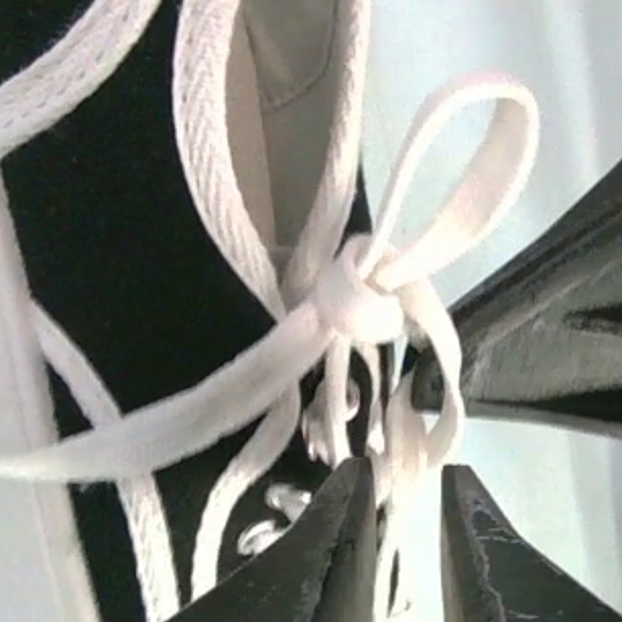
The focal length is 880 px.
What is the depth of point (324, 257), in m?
0.159
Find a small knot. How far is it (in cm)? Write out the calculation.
Location: (356, 307)
Opposite edges: (333, 260), (378, 345)
Span in pixels = √((378 - 333)² + (345 - 260)²) = 96 px
True span ≈ 1.6 cm
Depth = focal length · true span / span in pixels = 880 · 1.6 / 96 = 14.7 cm
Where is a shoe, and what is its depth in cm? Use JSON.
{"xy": [232, 314], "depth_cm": 13.8}
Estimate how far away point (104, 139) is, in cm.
12.6
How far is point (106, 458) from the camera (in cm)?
13.6
